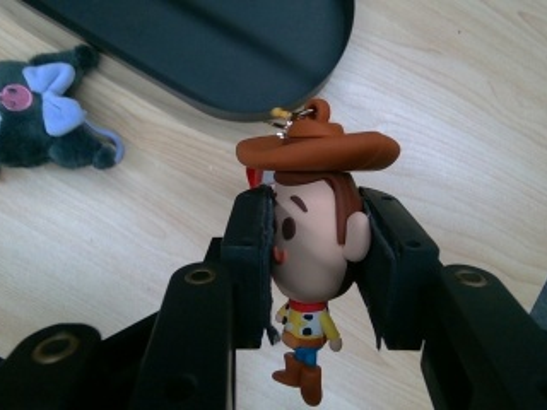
Give me the range from the camera to pixel (534, 180). Give it in inches. Round it. Digits only. 11
Tell me the distance between pixel (486, 36) and pixel (342, 23). Give it in inches. Round it. Digits only. 5
how far is it pixel (72, 108) to pixel (291, 281)
Give it in inches. Round it. Digits only. 8
farther from camera: pixel (52, 87) or pixel (486, 36)? pixel (486, 36)
How far are pixel (534, 180) and pixel (52, 87) from each other? Give it in inches. Round it. Digits only. 14
Checking: how far is pixel (342, 23) from my camera right now? Give it in inches. Round it. Digits only. 11
Check if pixel (387, 325) is closer to camera than pixel (72, 108). (yes/no) Yes
